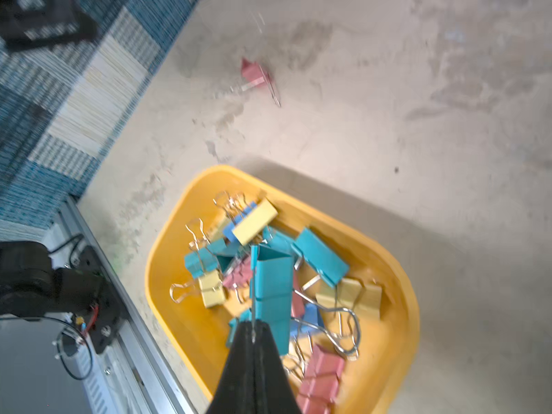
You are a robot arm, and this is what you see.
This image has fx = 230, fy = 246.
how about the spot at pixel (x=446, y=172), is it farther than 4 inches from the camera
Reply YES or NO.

YES

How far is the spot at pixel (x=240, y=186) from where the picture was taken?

10.3 inches

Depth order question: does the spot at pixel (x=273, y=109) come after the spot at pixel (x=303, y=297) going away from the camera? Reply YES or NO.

YES

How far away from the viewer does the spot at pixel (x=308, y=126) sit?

12.0 inches

